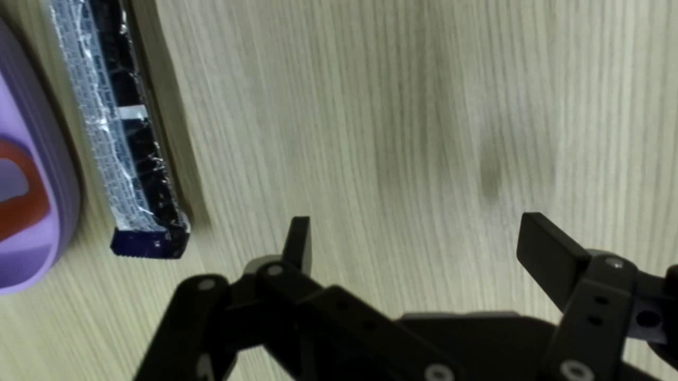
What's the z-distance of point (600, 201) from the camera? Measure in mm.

About 183 mm.

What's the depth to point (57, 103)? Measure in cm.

About 21.3 cm.

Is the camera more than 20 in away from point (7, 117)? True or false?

False.

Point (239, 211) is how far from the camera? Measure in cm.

About 21.7 cm.

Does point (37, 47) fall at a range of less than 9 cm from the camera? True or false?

False.

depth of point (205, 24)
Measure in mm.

About 186 mm.

